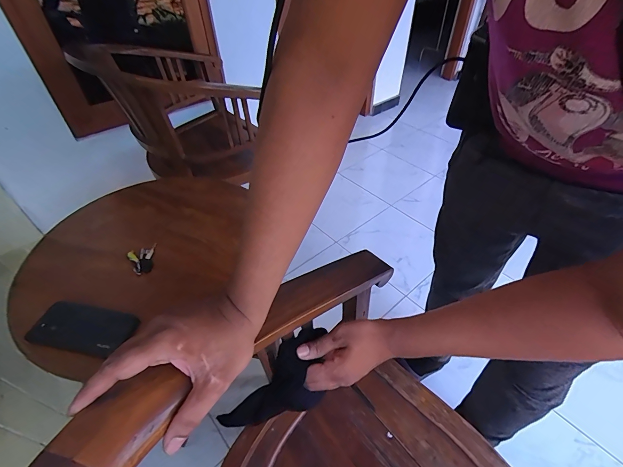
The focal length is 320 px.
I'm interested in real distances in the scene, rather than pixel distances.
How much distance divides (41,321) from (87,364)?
11.4 cm

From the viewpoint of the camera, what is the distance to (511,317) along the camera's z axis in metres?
0.360

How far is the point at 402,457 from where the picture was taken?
54.9 centimetres

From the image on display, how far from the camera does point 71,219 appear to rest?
2.236 ft

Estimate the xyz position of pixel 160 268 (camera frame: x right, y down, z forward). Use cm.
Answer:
(-29.1, 6.7, 61.8)

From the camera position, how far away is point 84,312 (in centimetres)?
53.9

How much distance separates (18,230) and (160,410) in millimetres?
1211

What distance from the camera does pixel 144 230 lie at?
0.680 meters

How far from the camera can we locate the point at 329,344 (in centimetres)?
44.4

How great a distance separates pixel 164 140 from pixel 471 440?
3.567ft

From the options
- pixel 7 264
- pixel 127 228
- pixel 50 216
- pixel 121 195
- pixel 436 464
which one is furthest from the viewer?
pixel 50 216

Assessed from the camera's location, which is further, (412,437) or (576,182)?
(412,437)

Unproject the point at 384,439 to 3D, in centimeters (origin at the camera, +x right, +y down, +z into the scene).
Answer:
(12.9, 36.5, 56.6)

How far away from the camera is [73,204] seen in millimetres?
1324

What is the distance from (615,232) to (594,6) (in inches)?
13.85

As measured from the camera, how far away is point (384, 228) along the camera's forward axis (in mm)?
1556

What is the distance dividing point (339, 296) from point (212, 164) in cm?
77.1

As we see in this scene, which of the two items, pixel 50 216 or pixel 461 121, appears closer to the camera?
pixel 461 121

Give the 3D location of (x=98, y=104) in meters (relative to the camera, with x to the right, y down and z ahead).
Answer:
(-0.831, -0.504, 1.249)

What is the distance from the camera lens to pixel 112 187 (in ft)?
4.692

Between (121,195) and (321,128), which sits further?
(121,195)

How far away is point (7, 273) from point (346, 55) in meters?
1.388

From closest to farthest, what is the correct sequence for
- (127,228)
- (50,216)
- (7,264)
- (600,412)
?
(127,228), (600,412), (7,264), (50,216)
